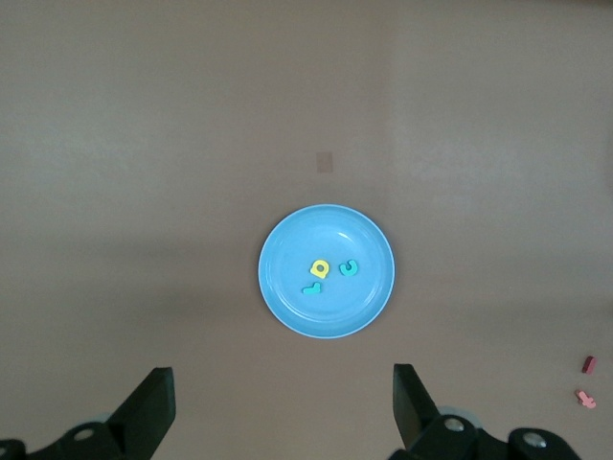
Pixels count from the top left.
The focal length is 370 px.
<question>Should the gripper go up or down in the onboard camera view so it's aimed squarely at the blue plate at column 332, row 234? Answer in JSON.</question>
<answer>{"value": "up"}</answer>
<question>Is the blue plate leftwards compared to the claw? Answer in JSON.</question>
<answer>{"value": false}</answer>
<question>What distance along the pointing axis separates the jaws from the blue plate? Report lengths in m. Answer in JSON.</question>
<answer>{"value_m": 0.394}</answer>
